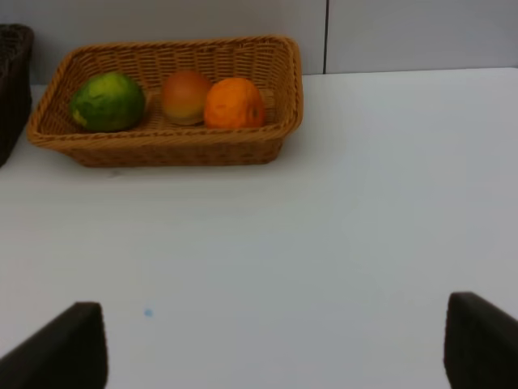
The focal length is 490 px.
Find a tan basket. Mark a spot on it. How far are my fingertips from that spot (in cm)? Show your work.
Where the fingertips would meet: at (276, 323), depth: about 12.0 cm
Tan basket: at (161, 150), depth: about 54.2 cm
Ahead = object depth - fingertip depth = 54.2 - 12.0 = 42.2 cm
Right of the fingertips: about -11.1 cm
Down from the fingertips: about -8.4 cm
Total distance = sqrt(ahead^2 + right^2 + down^2) = sqrt(42.2^2 + (-11.1)^2 + (-8.4)^2) = 44.4 cm
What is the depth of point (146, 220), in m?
0.520
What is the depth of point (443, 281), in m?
0.449
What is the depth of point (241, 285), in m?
0.456
